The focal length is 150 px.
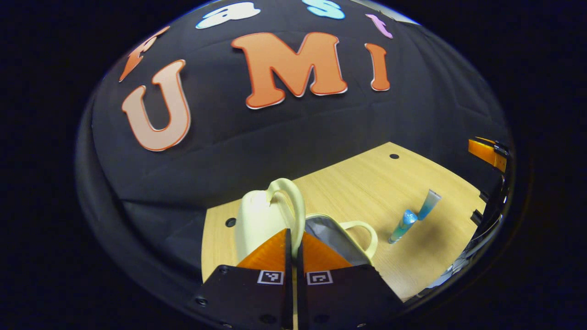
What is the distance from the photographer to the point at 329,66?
38.0 cm

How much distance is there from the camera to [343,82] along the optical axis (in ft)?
1.422

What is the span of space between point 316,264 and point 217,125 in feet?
1.606

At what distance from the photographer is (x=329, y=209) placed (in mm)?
502

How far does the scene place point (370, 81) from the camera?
1.510 feet

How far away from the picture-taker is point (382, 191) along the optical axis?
50.3cm

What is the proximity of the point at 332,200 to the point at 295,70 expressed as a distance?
53.9 centimetres

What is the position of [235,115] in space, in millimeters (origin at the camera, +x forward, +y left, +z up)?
(420, 186, 194)

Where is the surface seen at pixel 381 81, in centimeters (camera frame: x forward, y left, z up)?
(47.5, -41.7, 46.2)

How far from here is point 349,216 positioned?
0.457 metres

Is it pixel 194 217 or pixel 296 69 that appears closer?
pixel 296 69

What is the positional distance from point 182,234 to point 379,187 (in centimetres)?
98.1

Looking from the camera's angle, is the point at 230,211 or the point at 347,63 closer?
the point at 347,63

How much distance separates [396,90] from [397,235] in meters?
0.802

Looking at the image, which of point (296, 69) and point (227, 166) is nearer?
point (296, 69)

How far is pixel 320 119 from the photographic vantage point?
527 millimetres

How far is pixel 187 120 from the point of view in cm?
36.1
